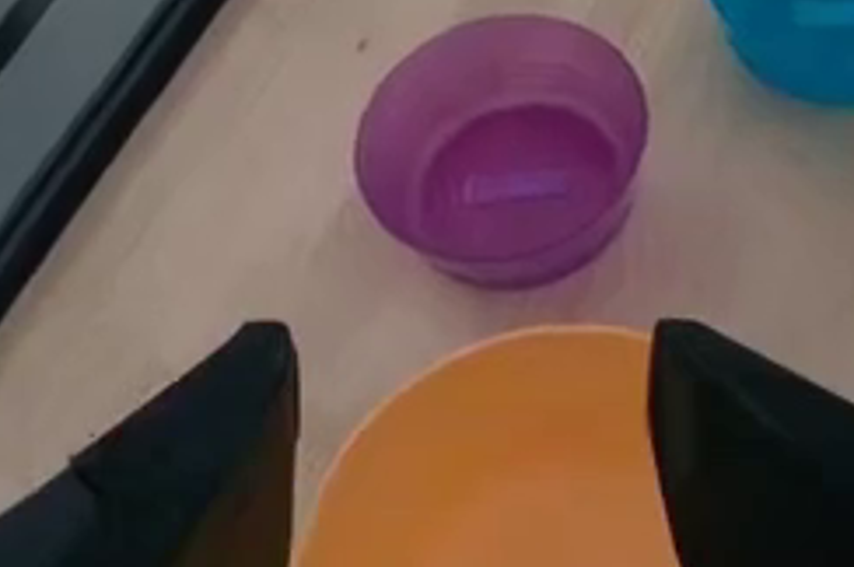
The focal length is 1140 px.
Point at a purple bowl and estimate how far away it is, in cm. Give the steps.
Location: (502, 124)
Edge pixels: (366, 113), (631, 180)
Apparent size = √((631 - 366)² + (180 - 113)²) = 273 px
Real size ≈ 11.3 cm
Distance = focal length · real size / apparent size = 1140 · 11.3 / 273 = 47.2 cm
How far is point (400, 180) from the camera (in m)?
0.486
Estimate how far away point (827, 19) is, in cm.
48.6
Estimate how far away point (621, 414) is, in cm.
36.9
